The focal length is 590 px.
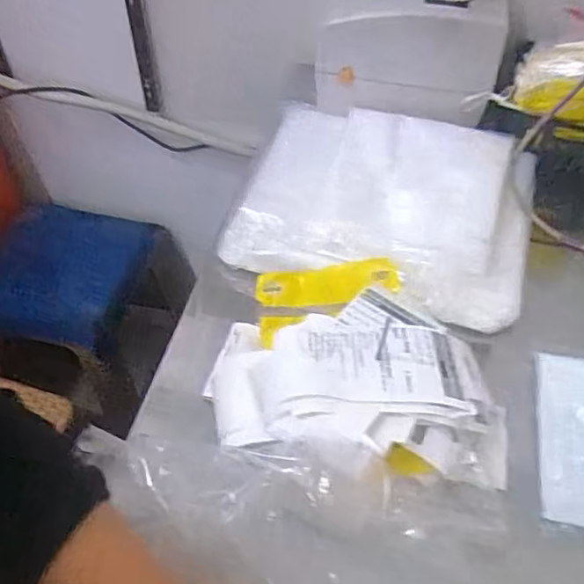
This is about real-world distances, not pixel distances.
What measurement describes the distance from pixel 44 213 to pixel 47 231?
7.1 centimetres

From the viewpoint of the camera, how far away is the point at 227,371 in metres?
0.526

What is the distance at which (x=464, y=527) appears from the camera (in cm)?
45.2

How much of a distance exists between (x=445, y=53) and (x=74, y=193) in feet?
2.946

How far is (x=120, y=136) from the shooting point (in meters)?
1.142

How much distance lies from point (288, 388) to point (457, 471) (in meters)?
0.149

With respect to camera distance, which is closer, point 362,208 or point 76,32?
point 362,208

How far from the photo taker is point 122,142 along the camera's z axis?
1157 mm

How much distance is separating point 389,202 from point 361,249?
0.275ft

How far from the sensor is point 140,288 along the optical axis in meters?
1.276

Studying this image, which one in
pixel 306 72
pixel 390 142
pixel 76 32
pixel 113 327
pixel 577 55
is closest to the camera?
pixel 577 55

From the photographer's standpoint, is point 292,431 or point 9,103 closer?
point 292,431

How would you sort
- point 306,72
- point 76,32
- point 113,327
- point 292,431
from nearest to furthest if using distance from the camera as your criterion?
point 292,431
point 306,72
point 76,32
point 113,327

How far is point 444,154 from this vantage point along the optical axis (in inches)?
28.78

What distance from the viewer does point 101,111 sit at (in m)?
1.087

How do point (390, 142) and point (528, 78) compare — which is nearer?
point (528, 78)

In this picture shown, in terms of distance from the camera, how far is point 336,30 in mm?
734

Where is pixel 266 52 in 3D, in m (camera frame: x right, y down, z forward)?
(-0.044, -0.421, 1.041)

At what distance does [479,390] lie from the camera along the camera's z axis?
1.598 feet

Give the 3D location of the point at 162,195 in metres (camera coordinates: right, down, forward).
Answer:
(-0.273, -0.203, 1.247)

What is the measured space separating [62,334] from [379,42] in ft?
2.666

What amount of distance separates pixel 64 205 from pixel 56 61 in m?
0.327

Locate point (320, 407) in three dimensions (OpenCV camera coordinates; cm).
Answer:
(2.1, 8.5, 43.6)
